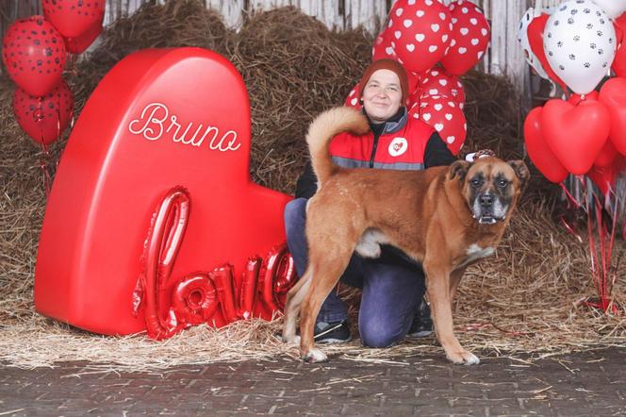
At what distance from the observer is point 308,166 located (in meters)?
4.57

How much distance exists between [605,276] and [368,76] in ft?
5.21

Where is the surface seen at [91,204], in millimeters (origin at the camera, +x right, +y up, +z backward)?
(-979, 19, -4219)

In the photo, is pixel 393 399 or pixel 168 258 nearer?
pixel 393 399

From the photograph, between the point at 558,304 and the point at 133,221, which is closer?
the point at 133,221

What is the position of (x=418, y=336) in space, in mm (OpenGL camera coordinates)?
(510, -619, -4617)

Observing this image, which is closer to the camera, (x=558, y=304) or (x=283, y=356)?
(x=283, y=356)

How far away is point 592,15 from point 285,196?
1.69 meters

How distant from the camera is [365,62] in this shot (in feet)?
20.8

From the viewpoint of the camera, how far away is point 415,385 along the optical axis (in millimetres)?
3582

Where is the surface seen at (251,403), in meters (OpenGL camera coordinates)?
(-0.22, -0.68, -3.34)

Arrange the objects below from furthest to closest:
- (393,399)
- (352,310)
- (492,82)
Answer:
(492,82) > (352,310) > (393,399)

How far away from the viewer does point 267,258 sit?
4.67 meters

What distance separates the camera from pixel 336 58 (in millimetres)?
6297

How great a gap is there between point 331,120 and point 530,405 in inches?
60.4

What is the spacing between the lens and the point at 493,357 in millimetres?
4055

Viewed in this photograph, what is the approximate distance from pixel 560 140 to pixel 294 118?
6.81 ft

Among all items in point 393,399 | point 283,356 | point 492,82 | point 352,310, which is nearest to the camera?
point 393,399

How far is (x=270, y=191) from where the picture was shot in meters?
4.72

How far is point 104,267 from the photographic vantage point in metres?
4.25

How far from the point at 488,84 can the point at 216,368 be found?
344 centimetres

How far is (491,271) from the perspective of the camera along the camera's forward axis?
5.57 meters

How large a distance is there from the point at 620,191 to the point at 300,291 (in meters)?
1.74
